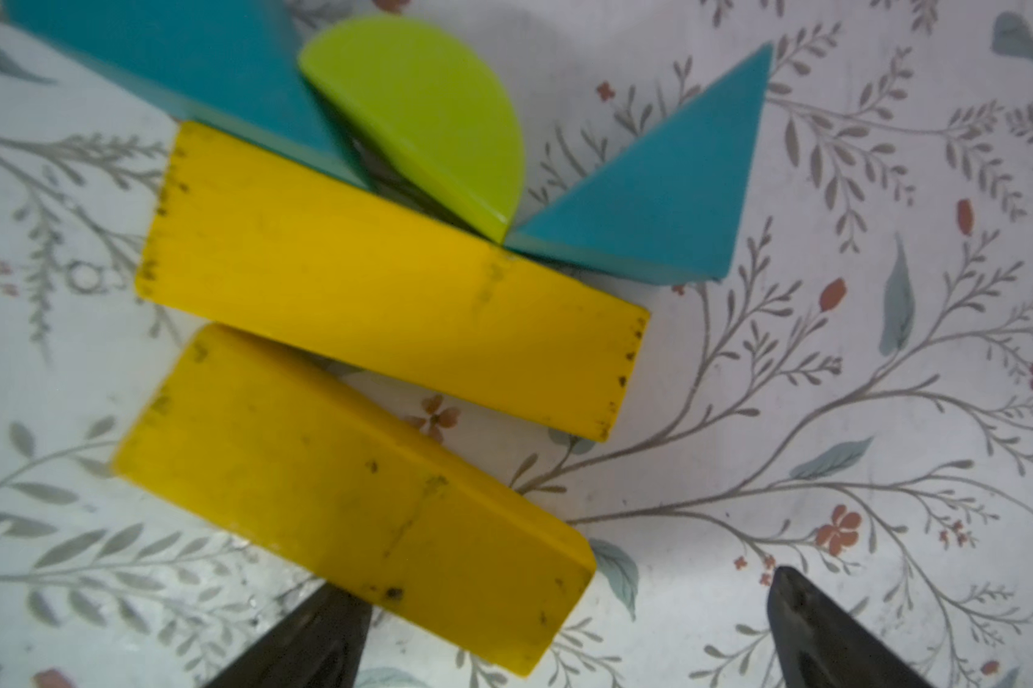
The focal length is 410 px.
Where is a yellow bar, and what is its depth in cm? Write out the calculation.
Position in the image: (259, 444)
Edges: (159, 389), (576, 600)
Size in pixels = sqrt((576 - 159)**2 + (600 - 389)**2) = 467 px
Real size ~ 8.8 cm
Distance = focal length * real size / size in pixels = 410 * 8.8 / 467 = 7.7 cm
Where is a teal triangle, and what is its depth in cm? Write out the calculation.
Position in the image: (646, 222)
Edges: (635, 142), (729, 268)
Size in pixels = sqrt((729 - 635)**2 + (268 - 142)**2) = 157 px
Real size ~ 2.7 cm
Distance = focal length * real size / size in pixels = 410 * 2.7 / 157 = 7.1 cm
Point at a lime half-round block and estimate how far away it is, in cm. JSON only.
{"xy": [414, 90], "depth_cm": 6.2}
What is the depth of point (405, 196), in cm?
8.9
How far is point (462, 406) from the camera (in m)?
0.098
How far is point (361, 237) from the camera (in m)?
0.076
